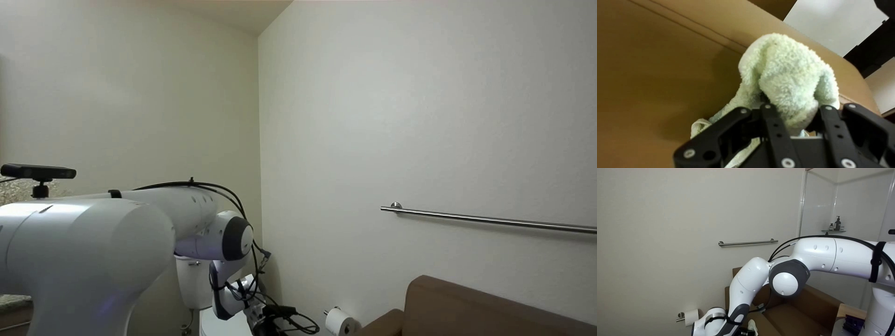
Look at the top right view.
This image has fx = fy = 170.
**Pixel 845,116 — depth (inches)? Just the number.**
4.8

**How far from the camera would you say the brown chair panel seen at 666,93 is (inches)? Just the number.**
7.0

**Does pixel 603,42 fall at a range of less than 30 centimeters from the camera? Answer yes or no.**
yes

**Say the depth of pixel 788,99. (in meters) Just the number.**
0.125

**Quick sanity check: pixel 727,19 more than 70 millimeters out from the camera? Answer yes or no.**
yes

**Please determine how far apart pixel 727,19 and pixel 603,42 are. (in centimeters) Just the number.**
10.8

